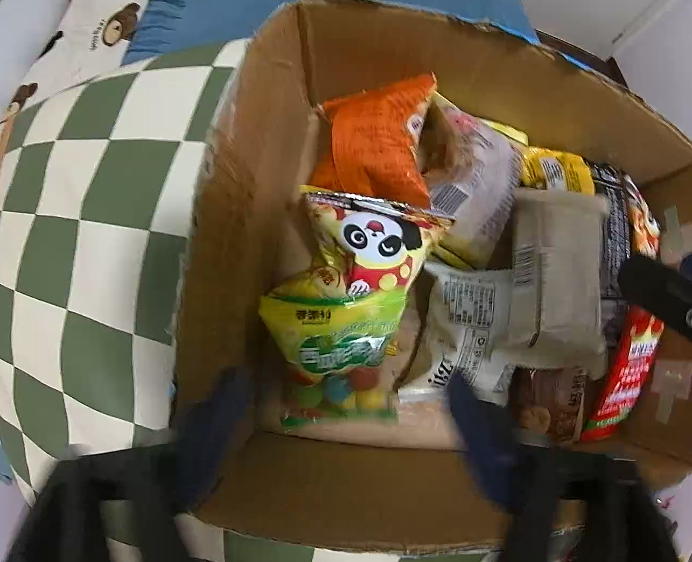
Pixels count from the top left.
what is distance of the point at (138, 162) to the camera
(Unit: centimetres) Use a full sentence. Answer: Relative to the camera, the point at (138, 162) sits at a depth of 20.3 cm.
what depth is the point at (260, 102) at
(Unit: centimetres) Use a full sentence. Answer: The point at (260, 102) has a depth from the camera of 13.9 cm.
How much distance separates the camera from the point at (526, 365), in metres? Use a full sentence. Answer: The distance between the lens and the point at (526, 365) is 0.169 m.
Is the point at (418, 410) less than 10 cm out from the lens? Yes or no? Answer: no
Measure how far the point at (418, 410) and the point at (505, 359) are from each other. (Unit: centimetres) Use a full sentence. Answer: The distance of the point at (418, 410) from the point at (505, 359) is about 6.2 cm.
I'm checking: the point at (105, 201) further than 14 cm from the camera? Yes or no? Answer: yes
